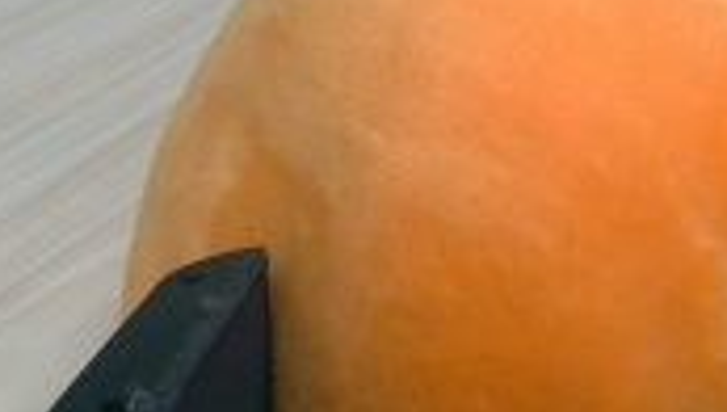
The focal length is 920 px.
The real-world distance between the spot at 460,94 and the plush seen at 561,271 is approximately 2.0 cm.
The real-world distance between the spot at 346,300 and the spot at 6,199 is approximately 15.4 cm.
The real-world distance between the spot at 304,98 and the spot at 187,393 is approximately 3.9 cm.
The real-world distance between the spot at 308,367 and the spot at 523,405 is approximately 2.2 cm.
Relative to the camera, the plush seen at 561,271 sits at a depth of 8.5 cm.
In this photo, of the spot at 187,393 and the spot at 308,367, the more distant one is the spot at 308,367.
